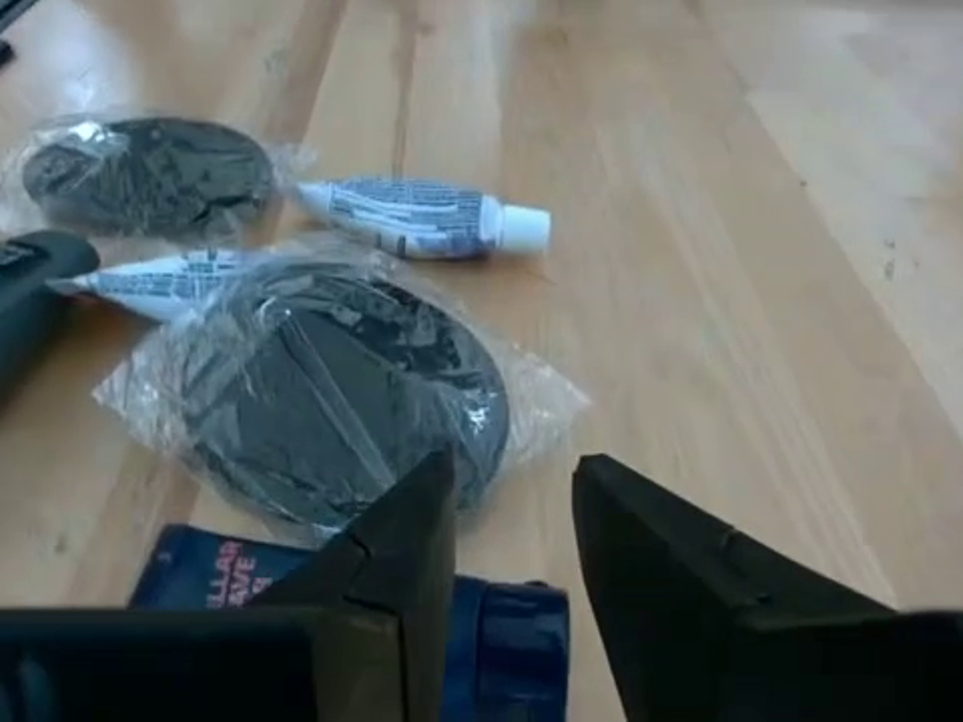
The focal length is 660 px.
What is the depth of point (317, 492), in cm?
15.0
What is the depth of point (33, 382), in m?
0.199
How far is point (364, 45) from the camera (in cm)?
37.4
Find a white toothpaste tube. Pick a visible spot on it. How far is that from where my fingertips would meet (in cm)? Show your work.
Where the fingertips would meet: at (512, 478), depth: about 10.9 cm
White toothpaste tube: at (430, 219), depth: about 23.5 cm
Ahead = object depth - fingertip depth = 23.5 - 10.9 = 12.6 cm
Right of the fingertips: about -1.7 cm
Down from the fingertips: about -7.1 cm
Straight-line distance = sqrt(ahead^2 + right^2 + down^2) = sqrt(12.6^2 + (-1.7)^2 + (-7.1)^2) = 14.6 cm
